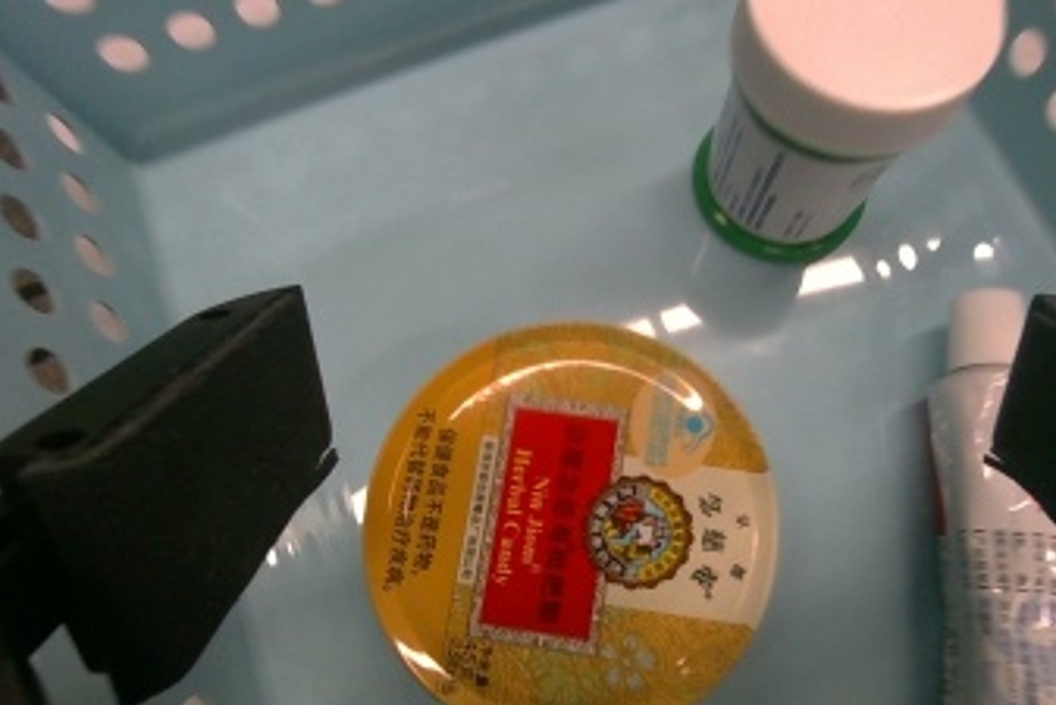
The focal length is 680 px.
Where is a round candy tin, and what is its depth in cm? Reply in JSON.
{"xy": [571, 512], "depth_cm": 11.5}
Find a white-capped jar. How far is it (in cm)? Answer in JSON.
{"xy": [860, 70], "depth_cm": 10.2}
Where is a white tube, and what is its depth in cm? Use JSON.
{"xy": [1007, 640], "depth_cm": 11.2}
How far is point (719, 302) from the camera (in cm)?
14.9
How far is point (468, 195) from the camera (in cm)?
15.7
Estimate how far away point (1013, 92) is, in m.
0.150
